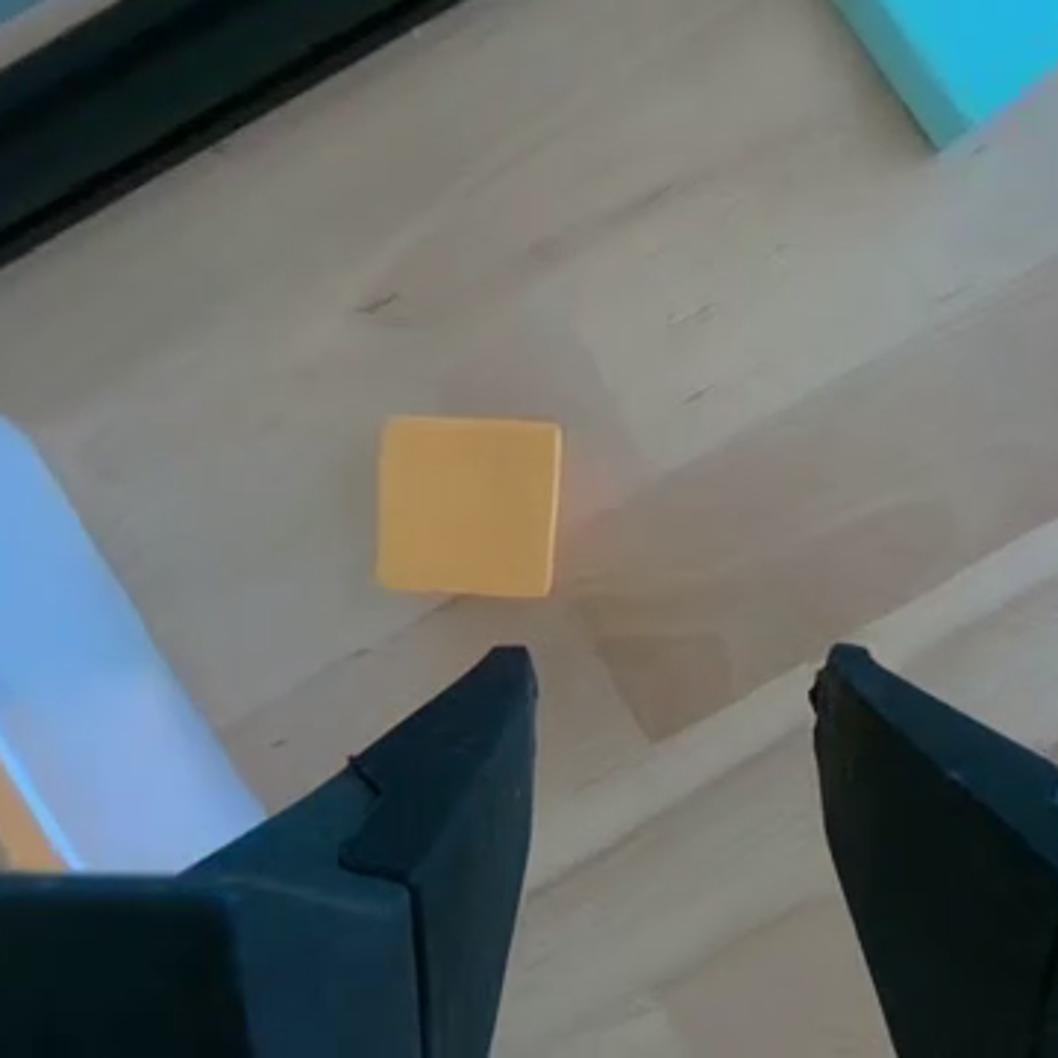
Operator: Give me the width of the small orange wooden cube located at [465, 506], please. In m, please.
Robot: 0.031
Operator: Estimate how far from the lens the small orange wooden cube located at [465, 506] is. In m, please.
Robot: 0.161
